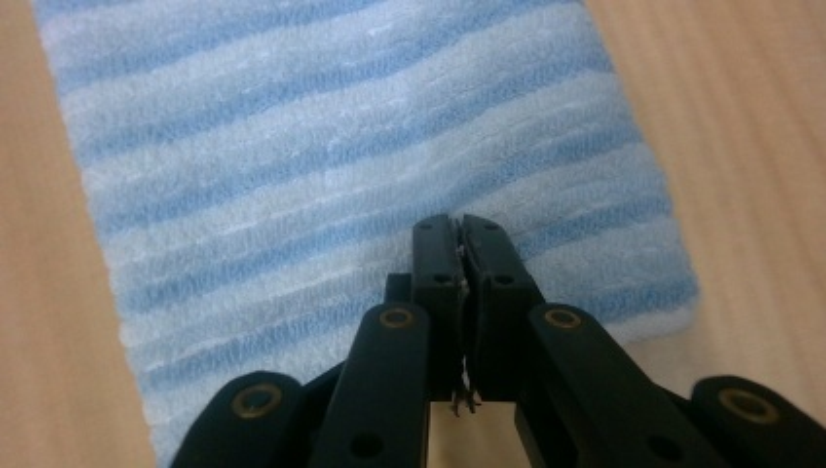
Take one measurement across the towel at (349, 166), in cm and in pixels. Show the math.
Actual span: about 13.8 cm
Endpoints: (96, 233), (622, 95)
Span in the image = sqrt((622 - 96)^2 + (233 - 95)^2) = 544 px
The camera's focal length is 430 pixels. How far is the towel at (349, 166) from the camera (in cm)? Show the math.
Distance from the camera = focal length * actual span / span in the image = 430 * 13.8 / 544 = 10.9 cm
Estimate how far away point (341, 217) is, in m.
0.105
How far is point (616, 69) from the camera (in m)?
0.125
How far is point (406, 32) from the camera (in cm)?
10.7
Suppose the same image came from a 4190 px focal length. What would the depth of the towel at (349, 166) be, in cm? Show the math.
Distance from the camera = focal length * actual span / span in the image = 4190 * 13.8 / 544 = 106.3 cm
